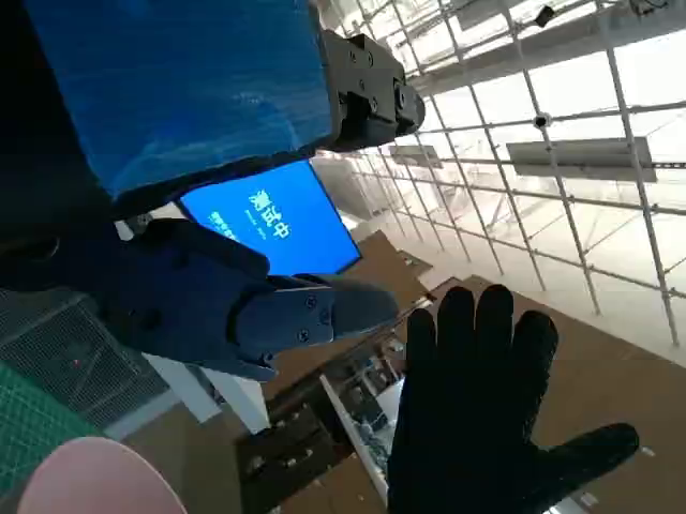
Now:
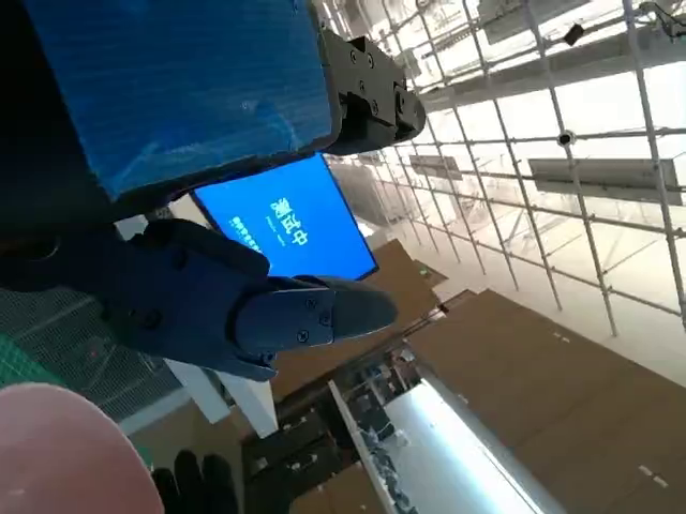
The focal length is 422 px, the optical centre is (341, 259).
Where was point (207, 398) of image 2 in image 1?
[196, 399]
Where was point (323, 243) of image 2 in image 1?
[305, 235]
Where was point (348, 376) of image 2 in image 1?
[339, 369]
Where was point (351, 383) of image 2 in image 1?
[342, 377]
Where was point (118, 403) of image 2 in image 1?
[104, 409]
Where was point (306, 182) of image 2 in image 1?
[284, 173]
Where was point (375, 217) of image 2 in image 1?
[358, 210]
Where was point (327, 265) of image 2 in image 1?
[311, 256]
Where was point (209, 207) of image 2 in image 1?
[187, 202]
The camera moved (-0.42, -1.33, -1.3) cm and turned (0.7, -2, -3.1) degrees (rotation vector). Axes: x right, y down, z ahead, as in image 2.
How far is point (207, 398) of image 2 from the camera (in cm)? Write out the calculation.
Match in image 1: (196, 399)
Lens distortion: small
Without the rotation = (196, 399) rotated by (-0.7, 2, 3.1) degrees = (204, 395)
Parallax in x = 204 - 207 = -3 px, too small to triangulate
Estimated depth ≈ 106.2 cm
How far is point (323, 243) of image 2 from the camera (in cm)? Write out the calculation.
Match in image 1: (305, 235)
Lens distortion: small
Without the rotation = (305, 235) rotated by (-0.7, 2, 3.1) degrees = (321, 239)
Parallax in y = 239 - 243 = -4 px, too small to triangulate
Estimated depth ≈ 119.5 cm
